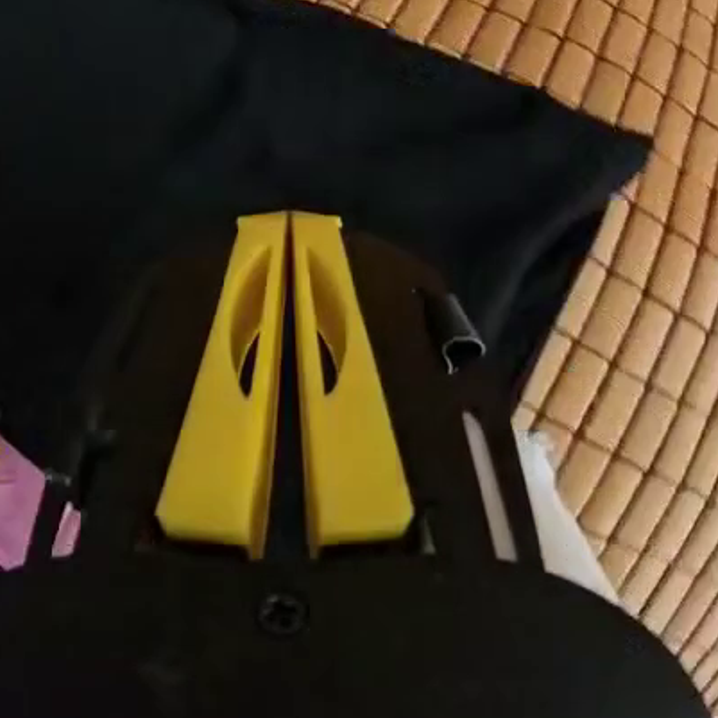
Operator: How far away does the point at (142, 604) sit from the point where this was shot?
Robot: The point at (142, 604) sits about 0.051m away.
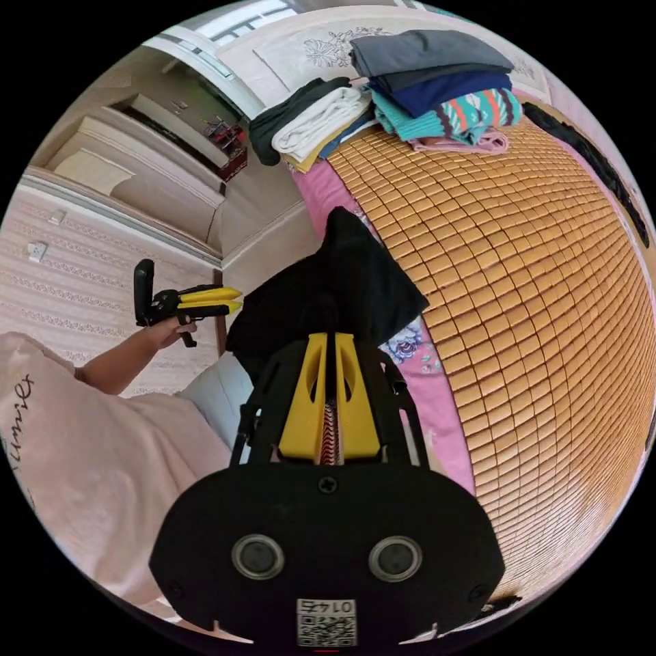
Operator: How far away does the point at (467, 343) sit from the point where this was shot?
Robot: The point at (467, 343) sits about 0.250m away.
